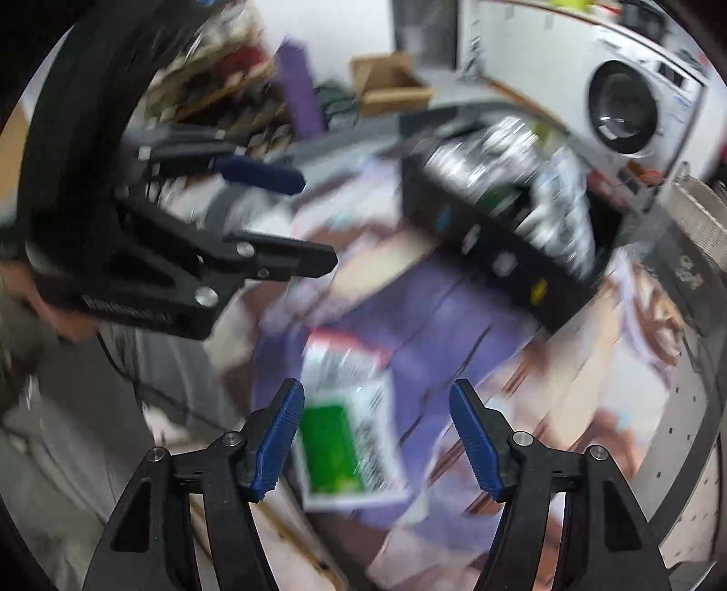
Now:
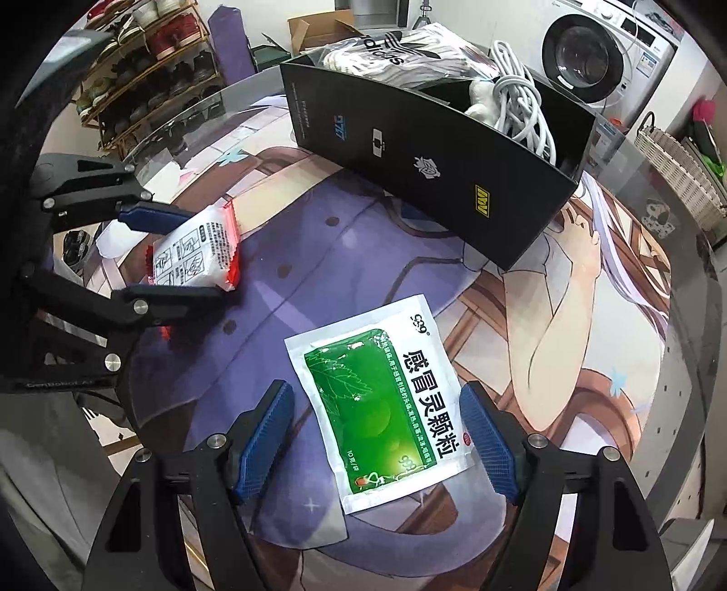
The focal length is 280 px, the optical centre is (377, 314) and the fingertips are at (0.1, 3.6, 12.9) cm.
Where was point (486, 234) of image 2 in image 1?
[541, 310]
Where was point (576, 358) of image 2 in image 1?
[593, 401]
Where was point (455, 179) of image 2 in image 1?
[520, 278]
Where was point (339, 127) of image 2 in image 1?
[438, 220]
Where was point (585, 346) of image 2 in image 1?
[601, 392]
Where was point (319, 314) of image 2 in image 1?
[424, 364]
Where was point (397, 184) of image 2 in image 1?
[482, 265]
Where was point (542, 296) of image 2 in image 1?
[572, 355]
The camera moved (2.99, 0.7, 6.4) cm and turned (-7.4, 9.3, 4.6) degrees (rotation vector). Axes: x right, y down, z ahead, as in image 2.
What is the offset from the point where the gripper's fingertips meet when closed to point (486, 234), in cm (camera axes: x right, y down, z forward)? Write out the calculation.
In image 1: (541, 310)
Lens distortion: too large to triangulate
Depth by eye: about 13.1 cm
Right of the camera: about 5.5 cm
Down from the camera: about -4.1 cm
From the fingertips = (right, down, depth) - fingertips = (5.5, -4.1, 13.1) - (0.1, 3.6, 12.9) = (5.4, -7.7, 0.2) cm
If I closed now, would that point be between the fingertips? no
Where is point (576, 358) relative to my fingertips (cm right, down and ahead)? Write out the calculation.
In image 1: (593, 401)
Lens distortion: too large to triangulate
Depth by eye: about 12.7 cm
Right of the camera: about 11.2 cm
Down from the camera: about 2.5 cm
From the fingertips = (right, down, depth) - fingertips = (11.2, 2.5, 12.7) - (0.1, 3.6, 12.9) = (11.1, -1.1, -0.2) cm
If I closed now, would that point be between the fingertips? no
